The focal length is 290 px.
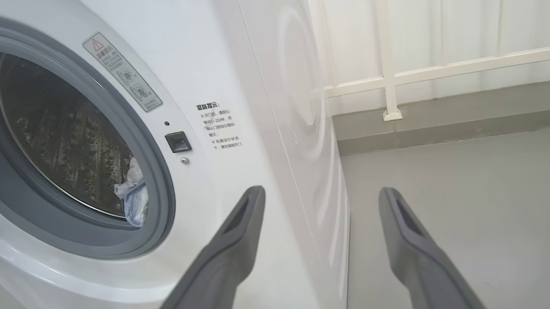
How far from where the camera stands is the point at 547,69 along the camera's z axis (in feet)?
2.96

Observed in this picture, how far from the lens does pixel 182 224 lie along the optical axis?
0.39 metres

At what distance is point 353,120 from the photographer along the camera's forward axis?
1129mm

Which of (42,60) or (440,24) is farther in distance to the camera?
(440,24)

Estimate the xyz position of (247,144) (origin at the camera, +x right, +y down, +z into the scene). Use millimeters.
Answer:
(-25, -9, 276)

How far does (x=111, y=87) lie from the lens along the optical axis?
302 millimetres

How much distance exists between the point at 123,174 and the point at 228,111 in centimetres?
44.3

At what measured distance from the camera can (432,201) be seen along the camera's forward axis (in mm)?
747

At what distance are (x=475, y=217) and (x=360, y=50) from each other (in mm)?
647

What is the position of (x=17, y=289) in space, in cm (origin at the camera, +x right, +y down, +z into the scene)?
(-46.4, 24.3, 55.3)

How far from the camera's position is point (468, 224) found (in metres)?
0.64

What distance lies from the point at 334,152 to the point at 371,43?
1.738 ft

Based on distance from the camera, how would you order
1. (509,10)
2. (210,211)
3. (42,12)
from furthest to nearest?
1. (509,10)
2. (210,211)
3. (42,12)

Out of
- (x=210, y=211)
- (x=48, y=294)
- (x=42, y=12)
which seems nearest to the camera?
(x=42, y=12)

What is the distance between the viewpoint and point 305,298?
0.38 metres

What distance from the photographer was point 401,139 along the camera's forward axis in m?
0.99

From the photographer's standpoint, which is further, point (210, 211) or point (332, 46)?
point (332, 46)

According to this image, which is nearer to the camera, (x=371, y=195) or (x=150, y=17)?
(x=150, y=17)

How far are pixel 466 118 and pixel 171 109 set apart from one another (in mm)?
993

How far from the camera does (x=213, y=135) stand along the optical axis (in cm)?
28.0

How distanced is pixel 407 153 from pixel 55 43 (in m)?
0.96

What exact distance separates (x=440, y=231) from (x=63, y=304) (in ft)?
2.58

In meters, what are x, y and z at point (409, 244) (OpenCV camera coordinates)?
(0.036, 0.024, 0.073)
